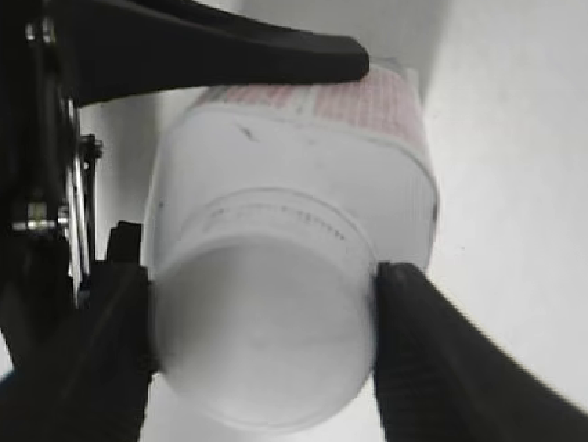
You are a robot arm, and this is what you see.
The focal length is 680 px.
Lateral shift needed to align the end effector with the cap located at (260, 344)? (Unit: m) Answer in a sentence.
Taken left-right from the claw, the cap located at (260, 344) is located 0.001 meters left.
